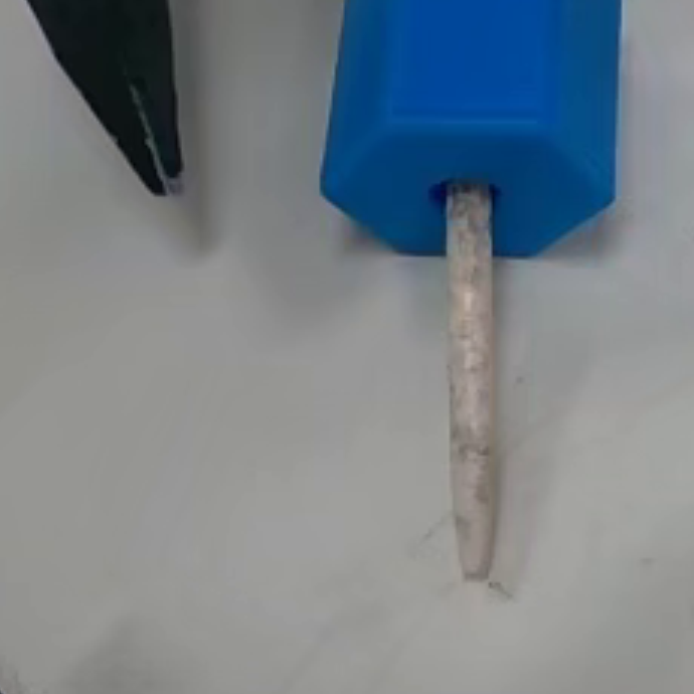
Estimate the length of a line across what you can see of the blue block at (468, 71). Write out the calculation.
Real size ≈ 3.1 cm
Edge pixels: (339, 67), (617, 77)
Size in the image = √((617 - 339)² + (77 - 67)²) = 278 px
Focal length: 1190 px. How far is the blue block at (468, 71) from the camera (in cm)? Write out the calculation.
Depth = focal length · real size / size in the image = 1190 · 3.1 / 278 = 13.3 cm
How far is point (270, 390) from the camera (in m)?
0.14
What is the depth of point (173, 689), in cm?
13.6
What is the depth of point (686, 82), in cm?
14.3
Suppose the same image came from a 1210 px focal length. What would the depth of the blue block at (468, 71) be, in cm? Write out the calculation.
Depth = focal length · real size / size in the image = 1210 · 3.1 / 278 = 13.5 cm
